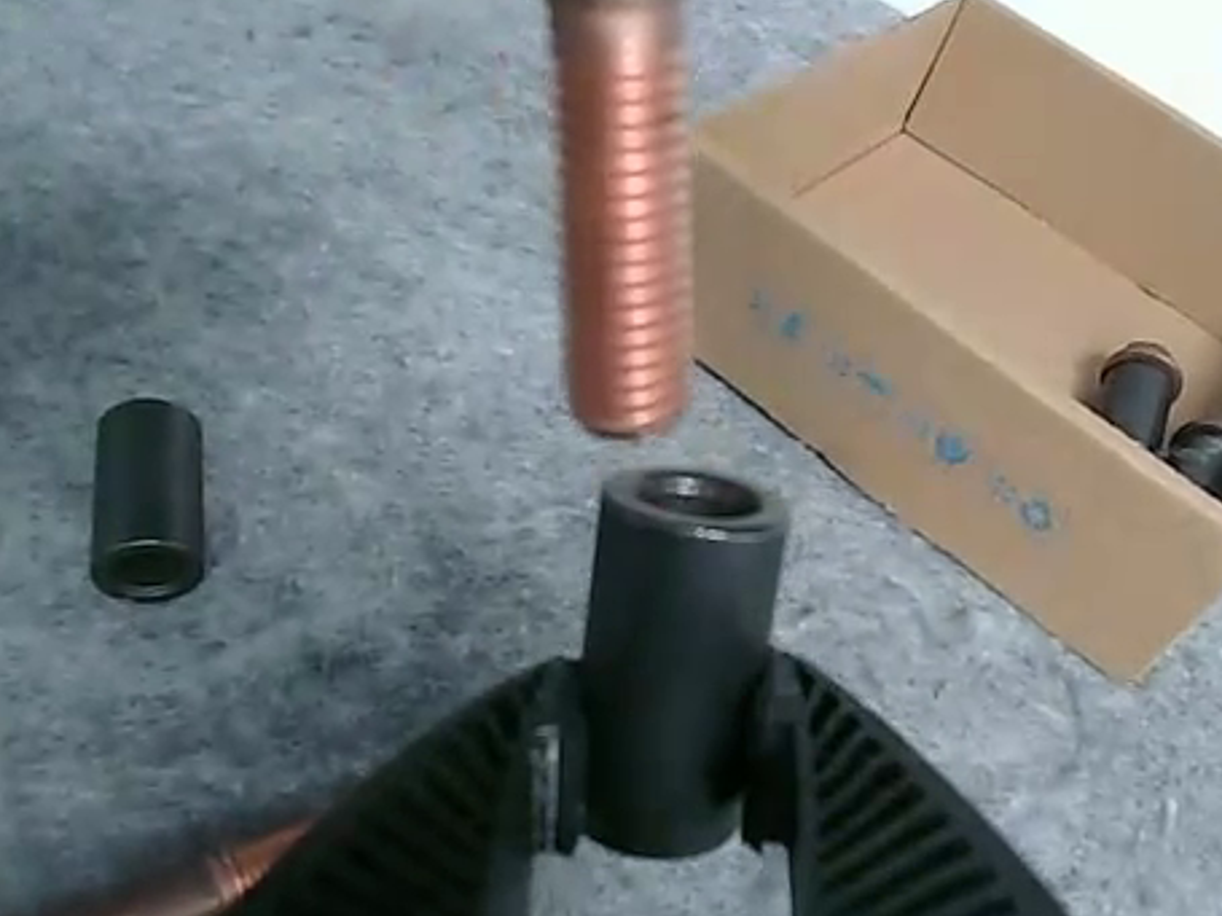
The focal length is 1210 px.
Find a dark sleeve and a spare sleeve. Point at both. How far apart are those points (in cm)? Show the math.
Dark sleeve: pixel (686, 581), depth ≈ 10.5 cm
Spare sleeve: pixel (149, 500), depth ≈ 20.9 cm
Gap in the image plane ≈ 9.6 cm
Depth gap = 20.9 − 10.5 = 10.4 cm
Total distance = √(gap in the image plane² + depth gap²) = √(9.6² + 10.4²) = 14.2 cm
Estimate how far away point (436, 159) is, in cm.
31.8
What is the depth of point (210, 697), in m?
0.203
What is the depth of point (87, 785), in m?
0.188
